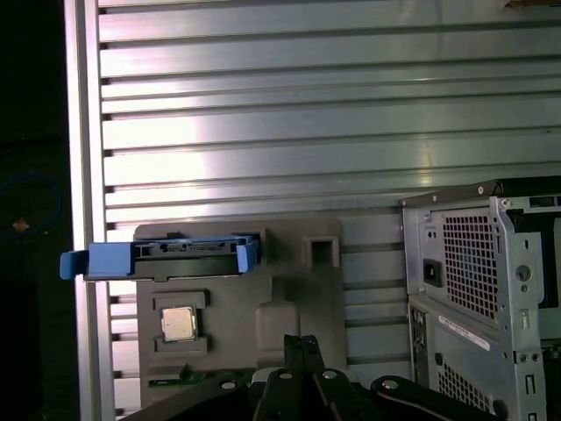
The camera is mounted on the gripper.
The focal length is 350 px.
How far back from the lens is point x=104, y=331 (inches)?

14.5in.

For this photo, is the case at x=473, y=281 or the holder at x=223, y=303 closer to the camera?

The case.

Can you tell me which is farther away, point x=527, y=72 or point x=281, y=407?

Point x=527, y=72.

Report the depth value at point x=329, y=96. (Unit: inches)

14.9in.

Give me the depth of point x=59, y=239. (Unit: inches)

45.9in.

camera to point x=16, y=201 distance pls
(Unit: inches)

46.0in.

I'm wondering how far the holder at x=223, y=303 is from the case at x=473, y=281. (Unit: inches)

9.2in.

